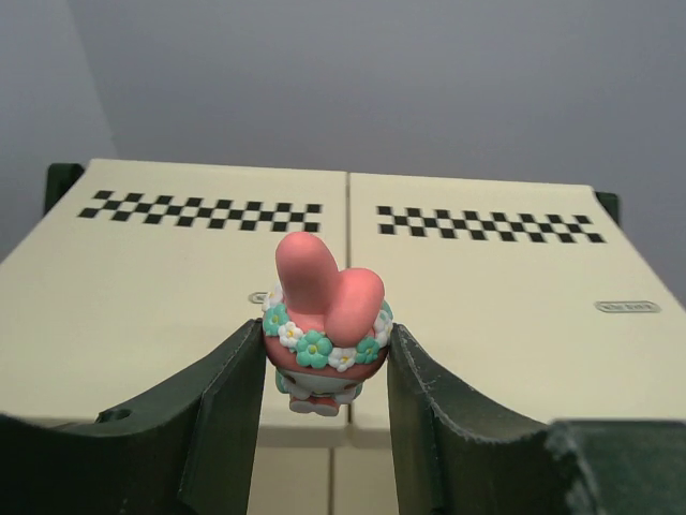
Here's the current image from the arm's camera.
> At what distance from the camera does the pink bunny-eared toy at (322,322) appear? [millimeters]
Around 126 millimeters.
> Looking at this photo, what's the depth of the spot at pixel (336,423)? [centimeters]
20.7 centimeters, roughly.
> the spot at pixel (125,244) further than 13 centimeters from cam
yes
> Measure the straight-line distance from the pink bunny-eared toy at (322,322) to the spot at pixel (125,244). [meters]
It's about 0.231 meters.
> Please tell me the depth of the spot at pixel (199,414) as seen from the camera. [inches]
Maybe 3.0 inches.
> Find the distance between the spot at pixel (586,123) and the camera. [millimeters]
Looks like 477 millimeters.
